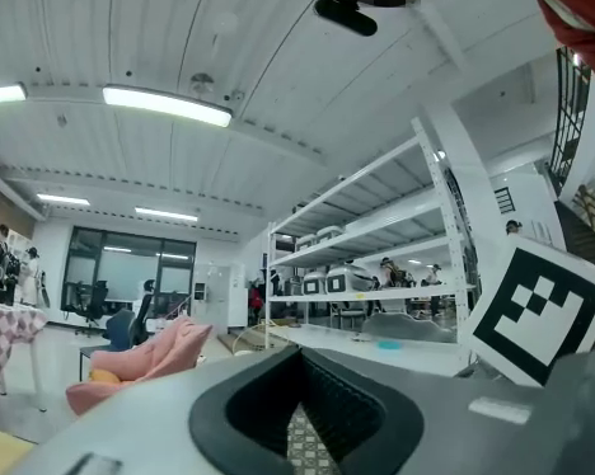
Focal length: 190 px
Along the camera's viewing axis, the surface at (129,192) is 2.589 m out.
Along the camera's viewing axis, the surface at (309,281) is 1.891 m out.
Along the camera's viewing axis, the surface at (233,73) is 1.347 m out.
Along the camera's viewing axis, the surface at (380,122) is 1.923 m out.
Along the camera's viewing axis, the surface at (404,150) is 1.081 m out.
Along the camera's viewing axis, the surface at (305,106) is 1.756 m out.
